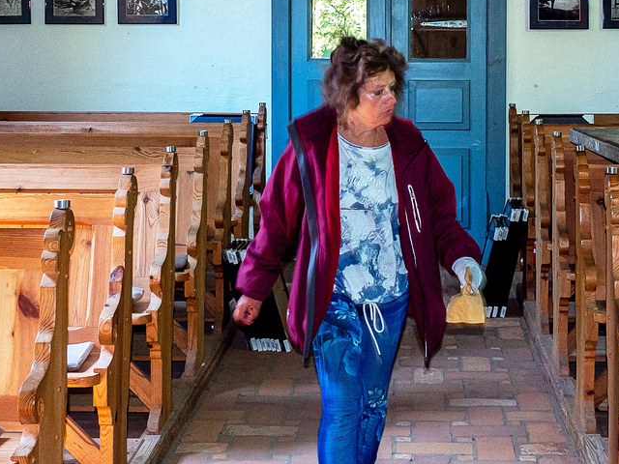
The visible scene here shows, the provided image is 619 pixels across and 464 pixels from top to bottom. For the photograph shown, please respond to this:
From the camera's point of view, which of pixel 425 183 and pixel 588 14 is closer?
pixel 425 183

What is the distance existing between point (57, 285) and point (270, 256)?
2.33 feet

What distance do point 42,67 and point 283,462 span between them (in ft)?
17.1

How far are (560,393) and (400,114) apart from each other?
3.88m

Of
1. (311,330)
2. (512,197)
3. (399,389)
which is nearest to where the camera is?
(311,330)

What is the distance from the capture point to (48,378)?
3307 mm

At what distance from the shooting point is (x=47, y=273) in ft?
10.8

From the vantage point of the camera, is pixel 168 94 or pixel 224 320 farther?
pixel 168 94

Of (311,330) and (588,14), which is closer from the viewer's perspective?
(311,330)

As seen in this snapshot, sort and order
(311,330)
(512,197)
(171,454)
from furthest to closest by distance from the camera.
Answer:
(512,197) → (171,454) → (311,330)

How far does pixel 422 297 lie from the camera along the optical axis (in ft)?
12.2

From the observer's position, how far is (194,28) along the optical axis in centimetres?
890

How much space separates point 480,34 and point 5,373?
19.7ft

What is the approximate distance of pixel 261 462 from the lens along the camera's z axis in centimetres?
468

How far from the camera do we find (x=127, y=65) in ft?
29.4

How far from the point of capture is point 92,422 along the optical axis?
529 cm

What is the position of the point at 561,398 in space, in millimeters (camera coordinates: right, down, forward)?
(1128, 744, 5246)

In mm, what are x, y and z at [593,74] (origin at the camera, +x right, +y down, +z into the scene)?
(2159, -1193, 8751)

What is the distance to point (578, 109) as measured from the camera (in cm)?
883

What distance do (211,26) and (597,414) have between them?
506 cm

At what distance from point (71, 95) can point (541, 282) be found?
14.0 ft

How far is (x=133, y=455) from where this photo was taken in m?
4.54

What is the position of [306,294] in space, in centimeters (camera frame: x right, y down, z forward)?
(-1, 19, 362)
